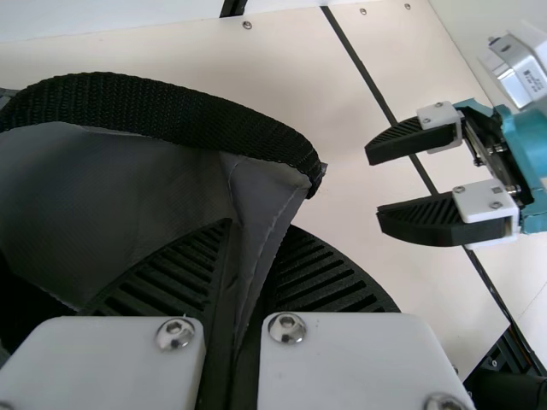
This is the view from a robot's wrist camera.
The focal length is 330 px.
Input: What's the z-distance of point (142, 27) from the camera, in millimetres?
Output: It's roughly 414 mm from the lens.
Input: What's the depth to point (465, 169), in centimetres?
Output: Looks like 58.7 cm.
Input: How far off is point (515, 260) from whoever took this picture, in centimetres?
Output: Around 56.7 cm.
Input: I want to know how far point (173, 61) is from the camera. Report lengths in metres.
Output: About 0.418 m from the camera.
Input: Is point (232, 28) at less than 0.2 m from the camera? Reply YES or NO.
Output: NO
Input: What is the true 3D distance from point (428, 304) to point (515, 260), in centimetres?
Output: ~23.0 cm
